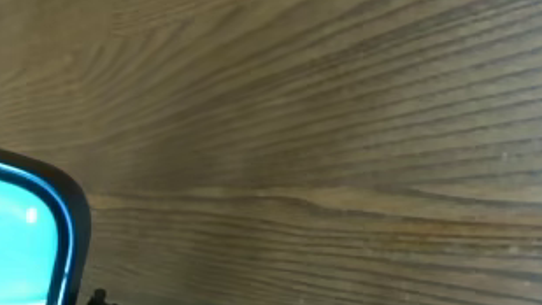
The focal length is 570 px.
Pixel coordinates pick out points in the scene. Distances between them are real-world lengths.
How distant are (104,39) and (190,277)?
20.8cm

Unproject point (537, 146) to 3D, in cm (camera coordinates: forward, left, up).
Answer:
(26.8, -11.5, 0.3)

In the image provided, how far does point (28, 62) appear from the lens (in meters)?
0.517

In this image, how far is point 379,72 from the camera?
0.312 meters

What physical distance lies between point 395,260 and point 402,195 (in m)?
0.033

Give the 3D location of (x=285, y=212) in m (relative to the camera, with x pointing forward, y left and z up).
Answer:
(0.341, -0.007, -0.035)

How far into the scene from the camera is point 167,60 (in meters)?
0.406

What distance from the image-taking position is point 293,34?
345mm

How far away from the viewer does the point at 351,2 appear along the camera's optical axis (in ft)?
1.064

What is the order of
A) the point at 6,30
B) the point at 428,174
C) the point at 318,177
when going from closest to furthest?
the point at 428,174, the point at 318,177, the point at 6,30

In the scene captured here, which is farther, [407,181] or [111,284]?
[111,284]

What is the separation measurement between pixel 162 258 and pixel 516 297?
223 mm

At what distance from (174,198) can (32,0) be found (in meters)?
0.277

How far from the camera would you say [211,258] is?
1.215ft

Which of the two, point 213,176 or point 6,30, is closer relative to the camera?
point 213,176

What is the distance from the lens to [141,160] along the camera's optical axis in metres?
0.415

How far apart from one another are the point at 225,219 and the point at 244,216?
0.015 metres

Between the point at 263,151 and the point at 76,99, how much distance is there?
8.02 inches

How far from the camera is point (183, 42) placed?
1.309 feet

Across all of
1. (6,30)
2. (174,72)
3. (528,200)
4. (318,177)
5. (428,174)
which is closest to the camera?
(528,200)

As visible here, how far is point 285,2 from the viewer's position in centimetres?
35.1

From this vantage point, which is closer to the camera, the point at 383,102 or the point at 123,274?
the point at 383,102

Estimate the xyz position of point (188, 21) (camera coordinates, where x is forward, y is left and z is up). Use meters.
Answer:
(0.397, 0.059, 0.093)
